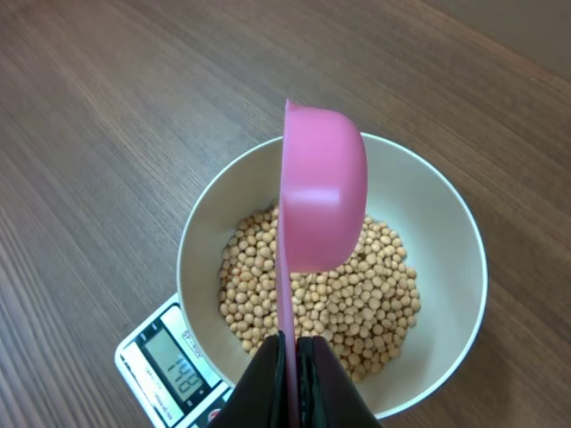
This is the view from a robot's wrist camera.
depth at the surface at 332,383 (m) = 0.068
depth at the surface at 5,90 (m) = 0.437
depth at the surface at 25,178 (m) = 0.379
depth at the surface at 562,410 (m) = 0.252
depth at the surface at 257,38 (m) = 0.444
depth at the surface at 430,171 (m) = 0.225
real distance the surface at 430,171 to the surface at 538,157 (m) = 0.187
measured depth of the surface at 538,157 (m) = 0.341
